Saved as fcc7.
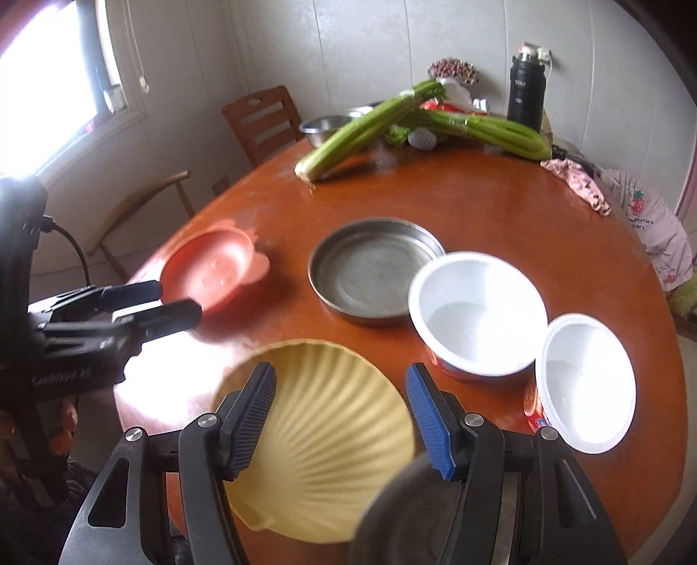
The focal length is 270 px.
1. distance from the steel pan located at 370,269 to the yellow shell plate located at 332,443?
17.8 centimeters
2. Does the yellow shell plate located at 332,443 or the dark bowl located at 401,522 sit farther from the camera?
The yellow shell plate
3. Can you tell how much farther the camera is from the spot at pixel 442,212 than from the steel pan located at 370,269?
5.8 centimeters
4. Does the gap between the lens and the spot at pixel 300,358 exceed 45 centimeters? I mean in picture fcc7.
No
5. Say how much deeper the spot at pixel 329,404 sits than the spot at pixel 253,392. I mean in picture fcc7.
9.8 centimeters
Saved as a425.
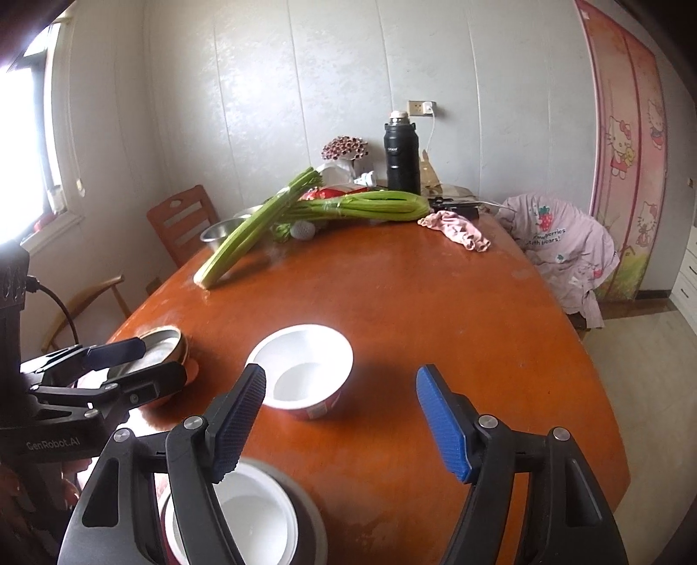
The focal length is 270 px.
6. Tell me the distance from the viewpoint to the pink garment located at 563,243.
88.1 centimeters
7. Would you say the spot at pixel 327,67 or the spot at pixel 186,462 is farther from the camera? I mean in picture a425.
The spot at pixel 327,67
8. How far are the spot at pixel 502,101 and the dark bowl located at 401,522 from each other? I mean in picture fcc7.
126.7 centimeters
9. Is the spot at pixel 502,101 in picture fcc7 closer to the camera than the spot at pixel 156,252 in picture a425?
Yes
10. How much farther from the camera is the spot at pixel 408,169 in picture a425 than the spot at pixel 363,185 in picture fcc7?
27.5 centimeters
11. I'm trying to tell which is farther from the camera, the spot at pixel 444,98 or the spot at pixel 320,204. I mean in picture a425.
The spot at pixel 444,98
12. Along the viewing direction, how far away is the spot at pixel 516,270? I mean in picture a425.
43.7 centimeters
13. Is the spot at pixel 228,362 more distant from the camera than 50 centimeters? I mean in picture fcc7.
No
